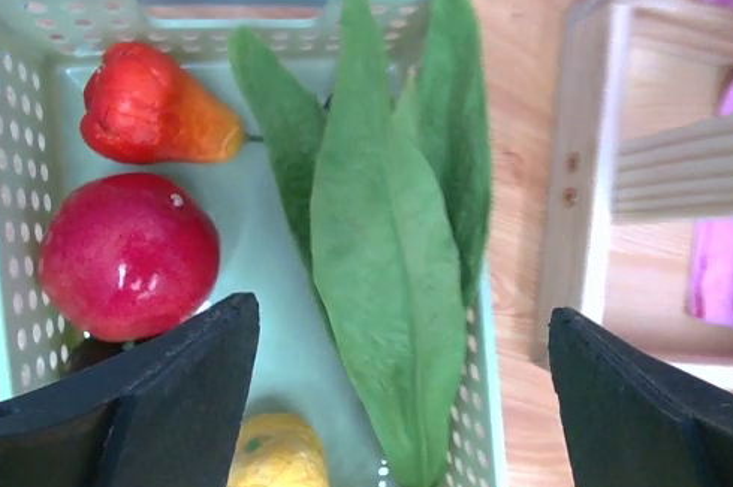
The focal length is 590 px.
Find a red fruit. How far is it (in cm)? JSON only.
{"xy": [130, 250], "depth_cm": 24.6}
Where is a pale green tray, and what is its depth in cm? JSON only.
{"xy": [33, 26], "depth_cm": 25.9}
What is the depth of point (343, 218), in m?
0.226
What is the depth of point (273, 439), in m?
0.294
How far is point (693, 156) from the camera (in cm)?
27.9
